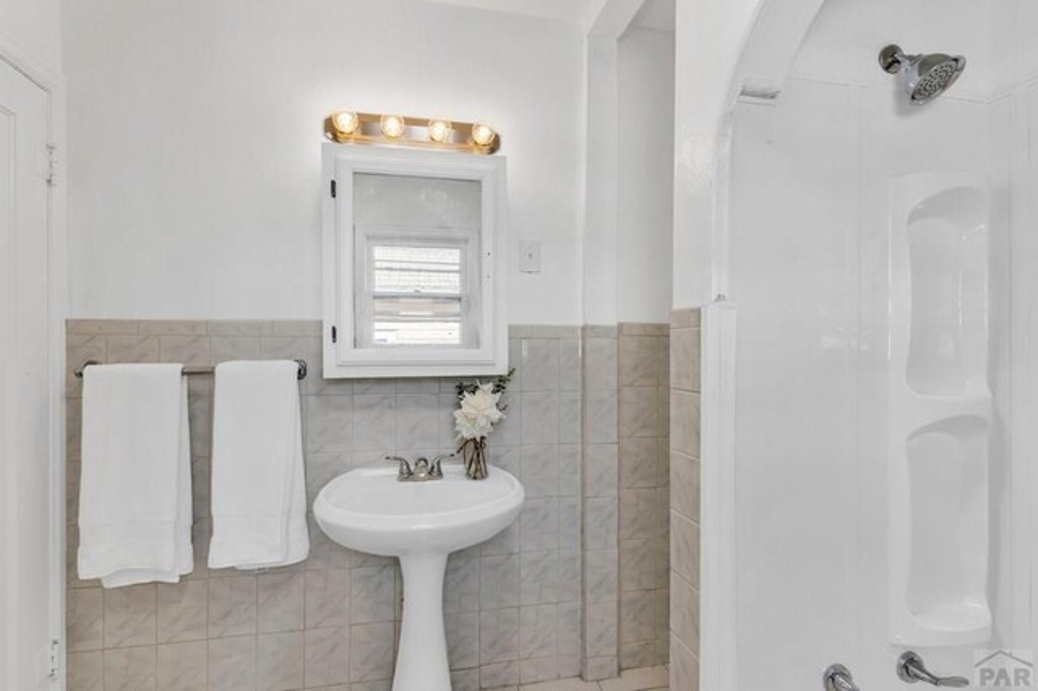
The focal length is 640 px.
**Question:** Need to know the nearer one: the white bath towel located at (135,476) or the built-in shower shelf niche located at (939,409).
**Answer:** the built-in shower shelf niche

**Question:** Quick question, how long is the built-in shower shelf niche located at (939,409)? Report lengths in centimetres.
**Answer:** 111.7 cm

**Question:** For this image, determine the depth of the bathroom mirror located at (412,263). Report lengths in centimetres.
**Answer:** 208.7 cm

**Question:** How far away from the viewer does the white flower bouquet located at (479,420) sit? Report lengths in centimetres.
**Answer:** 204.7 cm

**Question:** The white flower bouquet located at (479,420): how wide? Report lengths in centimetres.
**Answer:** 15.7 cm

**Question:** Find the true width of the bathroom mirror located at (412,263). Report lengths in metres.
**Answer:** 0.583 m

